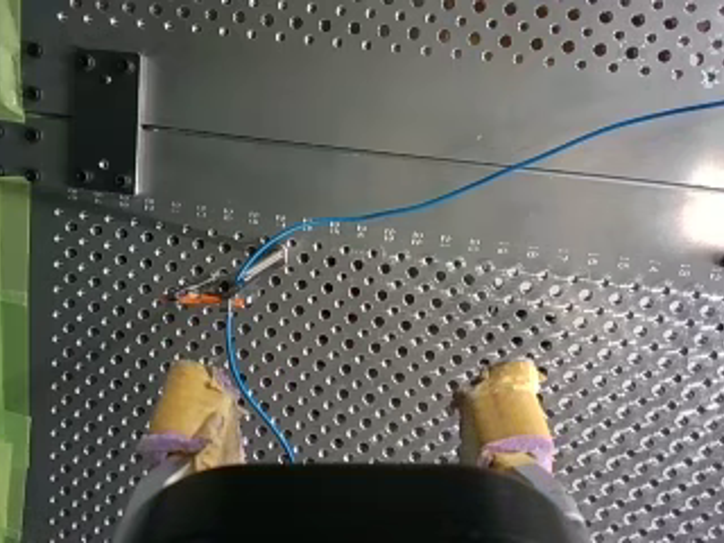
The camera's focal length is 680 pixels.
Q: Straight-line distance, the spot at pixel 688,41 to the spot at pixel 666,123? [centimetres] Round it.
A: 5
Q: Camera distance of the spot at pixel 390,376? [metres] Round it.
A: 0.50
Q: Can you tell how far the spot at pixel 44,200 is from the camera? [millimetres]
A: 511
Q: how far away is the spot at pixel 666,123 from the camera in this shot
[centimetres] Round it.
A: 45
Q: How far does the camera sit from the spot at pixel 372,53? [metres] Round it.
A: 0.46
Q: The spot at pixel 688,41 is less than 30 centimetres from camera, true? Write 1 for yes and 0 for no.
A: 0
